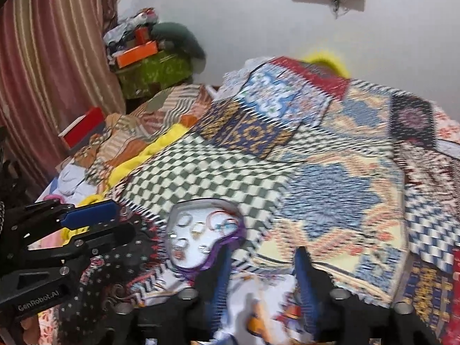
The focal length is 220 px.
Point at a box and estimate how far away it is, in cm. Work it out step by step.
Pixel: (197, 238)
Edge pixels: (167, 253), (237, 206)
Span in pixels = sqrt((237 - 167)^2 + (253 - 206)^2) = 84 px
True span: about 9.7 cm
Distance = focal length * true span / span in pixels = 220 * 9.7 / 84 = 25.4 cm
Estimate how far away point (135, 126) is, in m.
0.78
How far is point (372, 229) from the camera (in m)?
0.21
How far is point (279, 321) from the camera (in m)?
0.16
